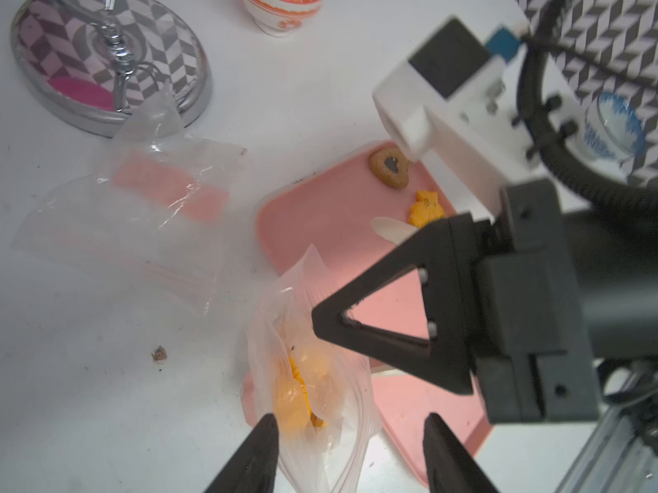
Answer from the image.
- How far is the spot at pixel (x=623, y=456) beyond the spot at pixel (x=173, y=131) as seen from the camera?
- 138 mm
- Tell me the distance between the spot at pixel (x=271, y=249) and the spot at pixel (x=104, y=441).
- 166 mm
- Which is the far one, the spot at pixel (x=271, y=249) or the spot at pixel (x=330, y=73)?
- The spot at pixel (x=330, y=73)
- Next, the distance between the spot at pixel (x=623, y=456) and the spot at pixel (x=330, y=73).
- 603 mm
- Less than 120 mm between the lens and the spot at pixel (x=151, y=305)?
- No
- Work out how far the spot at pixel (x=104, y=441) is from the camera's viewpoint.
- 182 mm
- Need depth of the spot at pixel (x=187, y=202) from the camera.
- 215 mm
